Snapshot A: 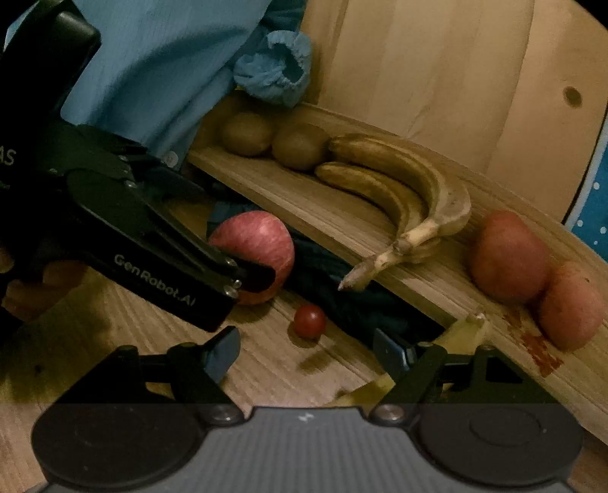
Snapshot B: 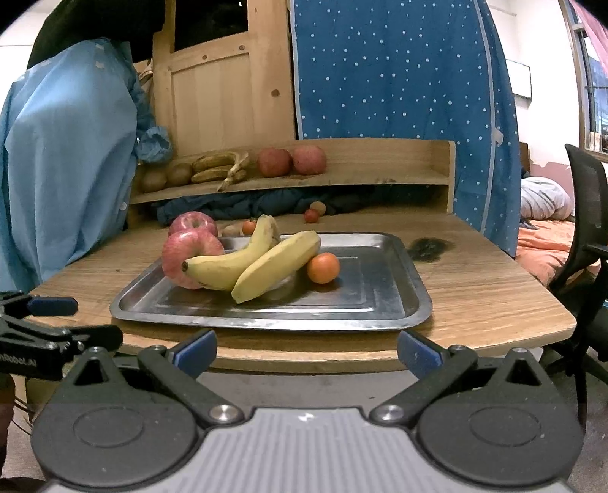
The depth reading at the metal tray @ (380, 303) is 23.8 cm.
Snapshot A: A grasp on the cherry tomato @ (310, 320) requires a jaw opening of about 2.3 cm.
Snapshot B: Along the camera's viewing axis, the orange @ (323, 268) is 26.6 cm out.
